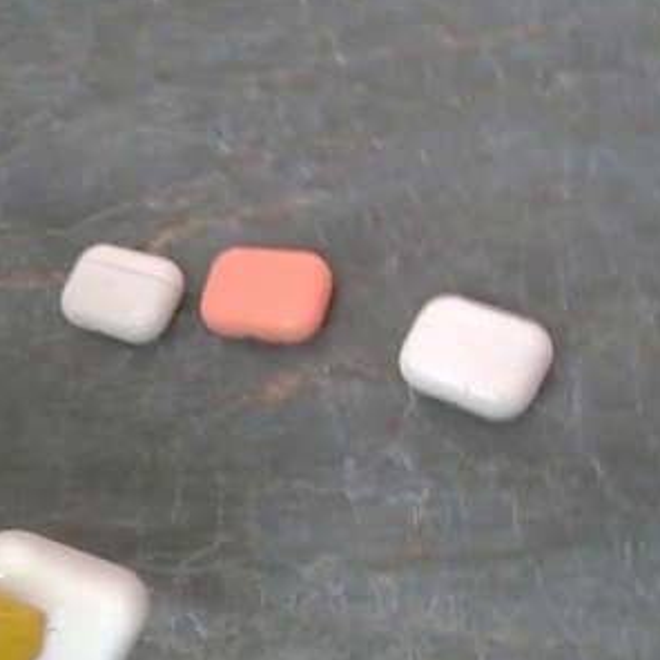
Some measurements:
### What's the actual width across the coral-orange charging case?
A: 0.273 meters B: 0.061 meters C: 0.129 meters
B

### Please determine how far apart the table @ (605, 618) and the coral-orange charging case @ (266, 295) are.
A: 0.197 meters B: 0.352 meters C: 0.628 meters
A

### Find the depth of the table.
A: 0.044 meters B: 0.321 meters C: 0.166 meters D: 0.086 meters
B

